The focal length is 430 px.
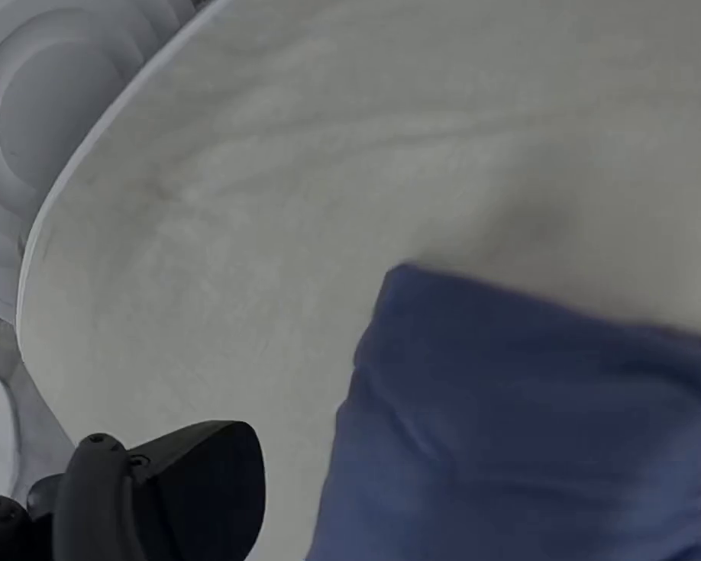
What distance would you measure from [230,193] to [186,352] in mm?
119

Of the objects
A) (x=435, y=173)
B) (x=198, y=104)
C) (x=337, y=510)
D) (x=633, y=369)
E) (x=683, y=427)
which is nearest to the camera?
(x=683, y=427)

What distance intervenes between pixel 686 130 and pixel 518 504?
265 millimetres

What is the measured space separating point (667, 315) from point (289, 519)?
0.798ft

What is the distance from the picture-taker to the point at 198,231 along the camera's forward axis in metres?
0.320

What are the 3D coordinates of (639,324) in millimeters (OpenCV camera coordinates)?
(155, 29, 201)

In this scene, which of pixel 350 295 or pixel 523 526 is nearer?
pixel 523 526

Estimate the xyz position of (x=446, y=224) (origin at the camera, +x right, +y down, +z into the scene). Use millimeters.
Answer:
(58, -34, 258)

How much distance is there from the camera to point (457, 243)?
0.827ft

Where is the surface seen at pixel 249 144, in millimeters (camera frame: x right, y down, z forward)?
(-84, -104, 335)

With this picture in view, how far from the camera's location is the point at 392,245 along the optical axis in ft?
0.871

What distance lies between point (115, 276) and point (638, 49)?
463mm

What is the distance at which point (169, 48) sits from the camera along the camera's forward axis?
438mm

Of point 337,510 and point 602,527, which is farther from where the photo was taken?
point 337,510

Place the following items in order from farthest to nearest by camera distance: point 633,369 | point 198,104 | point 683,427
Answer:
point 198,104 → point 633,369 → point 683,427

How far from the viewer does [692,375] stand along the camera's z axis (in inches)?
6.57

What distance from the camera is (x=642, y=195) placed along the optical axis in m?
0.221

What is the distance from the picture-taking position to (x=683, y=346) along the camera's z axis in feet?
0.574

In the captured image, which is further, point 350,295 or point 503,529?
point 350,295

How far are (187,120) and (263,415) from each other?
0.269 m

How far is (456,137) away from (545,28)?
0.137m

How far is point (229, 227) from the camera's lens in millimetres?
312

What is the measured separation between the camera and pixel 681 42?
9.65 inches
